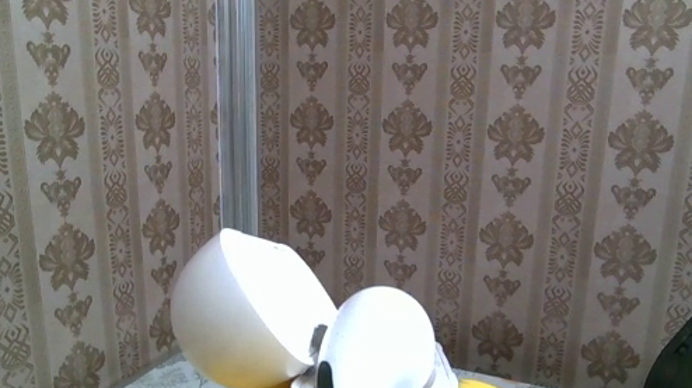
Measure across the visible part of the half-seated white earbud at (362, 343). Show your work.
Real size ≈ 1.5 cm
Edge pixels: (322, 343), (434, 343)
Apparent size = 434 - 322 = 112 px
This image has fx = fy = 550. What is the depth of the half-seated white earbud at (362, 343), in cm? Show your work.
Depth = focal length × real size / apparent size = 550 × 1.5 / 112 = 7.4 cm
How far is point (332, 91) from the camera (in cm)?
75.5
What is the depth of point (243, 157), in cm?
80.8
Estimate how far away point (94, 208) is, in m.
0.605
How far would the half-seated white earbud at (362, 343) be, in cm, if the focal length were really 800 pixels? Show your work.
Depth = focal length × real size / apparent size = 800 × 1.5 / 112 = 10.7 cm
